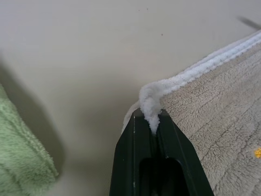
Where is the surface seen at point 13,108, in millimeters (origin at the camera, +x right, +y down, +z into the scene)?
(-61, 5, 82)

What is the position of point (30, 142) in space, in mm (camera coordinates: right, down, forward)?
(-51, 22, 80)

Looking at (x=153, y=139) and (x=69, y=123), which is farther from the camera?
(x=69, y=123)

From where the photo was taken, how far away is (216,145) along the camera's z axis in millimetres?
97

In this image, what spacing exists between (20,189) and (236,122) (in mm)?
132

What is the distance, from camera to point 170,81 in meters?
0.106

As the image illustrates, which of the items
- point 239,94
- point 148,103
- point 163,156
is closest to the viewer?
point 163,156

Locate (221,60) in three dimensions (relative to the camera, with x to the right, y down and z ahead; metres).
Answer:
(0.073, -0.031, 0.126)

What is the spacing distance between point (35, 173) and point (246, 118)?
13.4 cm

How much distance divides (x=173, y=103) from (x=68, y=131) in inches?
2.70

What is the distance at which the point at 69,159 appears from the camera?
91mm

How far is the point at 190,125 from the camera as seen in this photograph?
0.319 ft

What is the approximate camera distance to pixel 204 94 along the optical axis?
4.21 inches

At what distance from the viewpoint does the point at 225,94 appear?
0.113m

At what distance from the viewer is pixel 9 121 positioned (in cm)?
7.8

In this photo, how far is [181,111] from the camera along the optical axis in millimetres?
97

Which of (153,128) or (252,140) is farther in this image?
(252,140)

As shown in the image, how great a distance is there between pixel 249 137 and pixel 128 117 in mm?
79

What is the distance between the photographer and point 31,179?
0.078m

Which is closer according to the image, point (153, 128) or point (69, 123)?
point (153, 128)

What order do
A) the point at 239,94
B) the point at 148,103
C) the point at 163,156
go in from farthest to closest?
the point at 239,94 > the point at 148,103 > the point at 163,156

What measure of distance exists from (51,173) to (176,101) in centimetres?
8.1

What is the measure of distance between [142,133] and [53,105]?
0.074m
